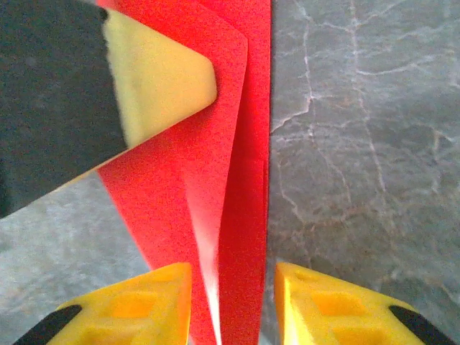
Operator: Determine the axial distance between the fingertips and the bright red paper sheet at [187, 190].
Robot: 3.5 centimetres.
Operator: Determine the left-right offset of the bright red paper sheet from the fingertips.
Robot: Left by 1.9 centimetres.
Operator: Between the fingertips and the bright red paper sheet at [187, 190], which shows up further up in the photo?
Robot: The bright red paper sheet at [187, 190].
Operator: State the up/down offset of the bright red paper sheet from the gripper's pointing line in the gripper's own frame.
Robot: Up by 1.3 centimetres.
